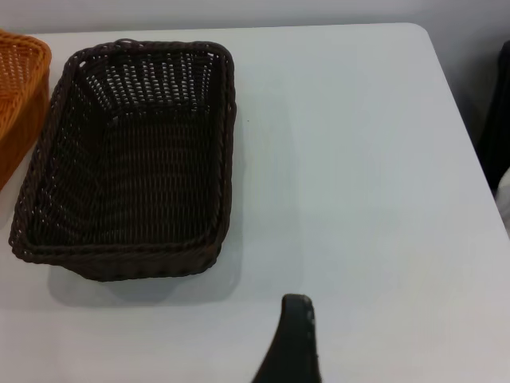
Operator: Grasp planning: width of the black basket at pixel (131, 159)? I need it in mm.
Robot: 200
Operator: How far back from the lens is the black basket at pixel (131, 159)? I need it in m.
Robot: 0.582
